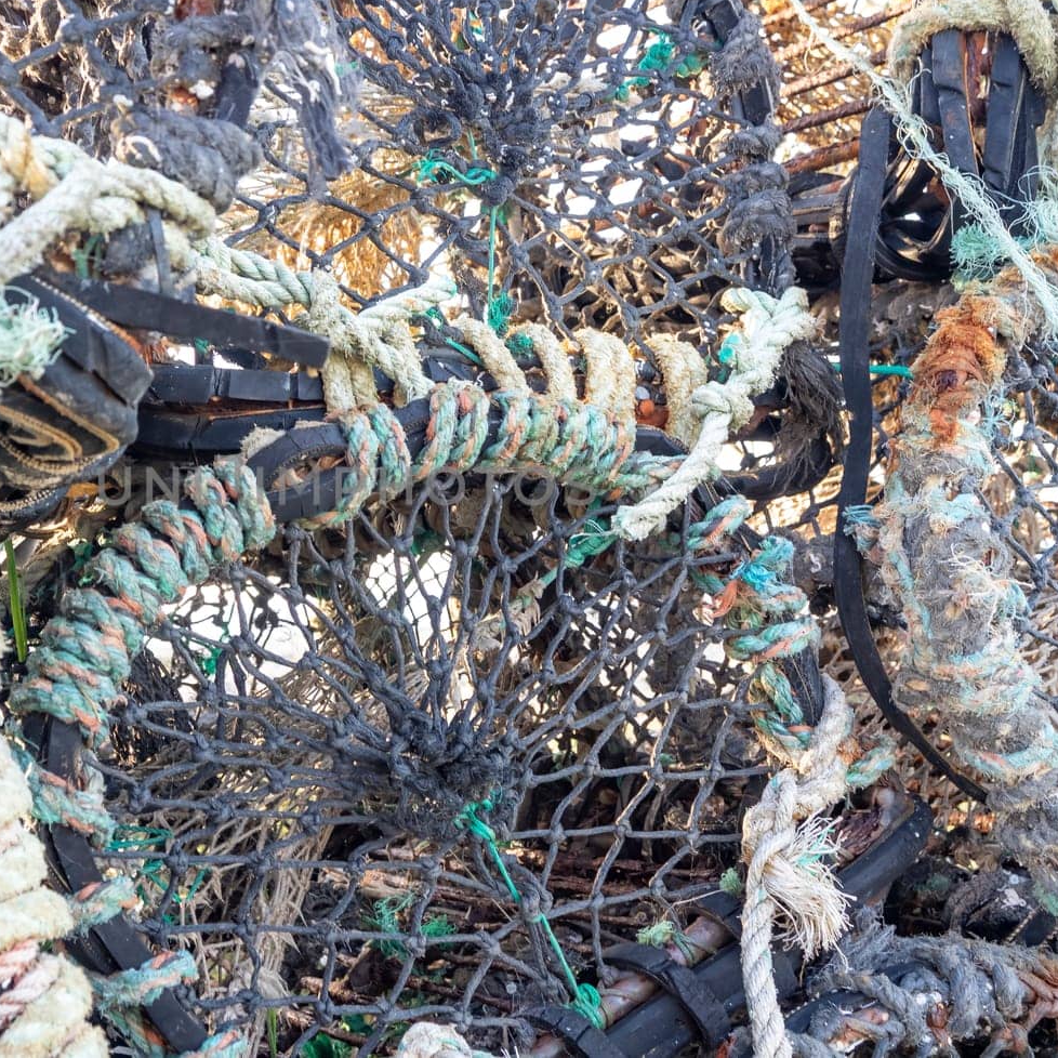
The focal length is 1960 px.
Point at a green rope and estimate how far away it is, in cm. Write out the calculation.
Position in the image: (572, 984)
Edge pixels: (466, 807), (603, 1028)
Apparent size = sqrt((603 - 466)^2 + (1028 - 807)^2) = 260 px
Real size: about 11.5 cm
Distance = focal length * real size / apparent size = 1960 * 11.5 / 260 = 86.7 cm
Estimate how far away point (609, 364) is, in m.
0.88
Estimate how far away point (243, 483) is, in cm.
77.0
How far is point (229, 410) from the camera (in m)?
0.79
